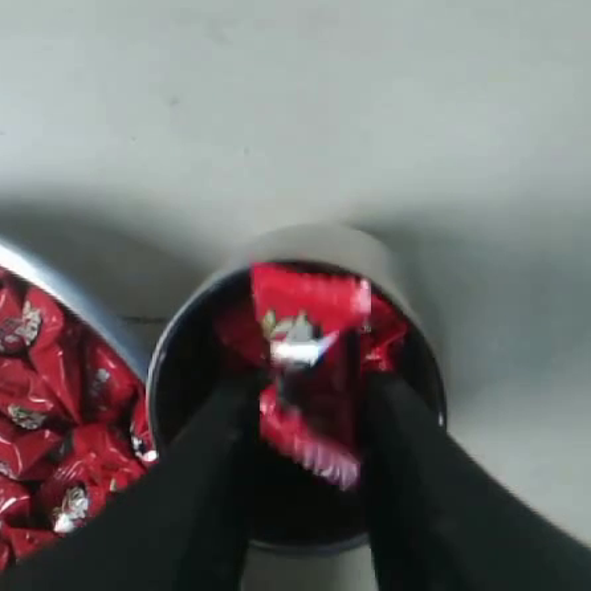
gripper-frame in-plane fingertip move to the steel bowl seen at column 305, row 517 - 0.2 centimeters left, 4.1 centimeters down
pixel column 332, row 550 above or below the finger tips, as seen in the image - below
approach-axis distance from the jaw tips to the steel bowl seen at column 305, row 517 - 2.0 centimeters
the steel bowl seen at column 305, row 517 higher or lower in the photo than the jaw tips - lower
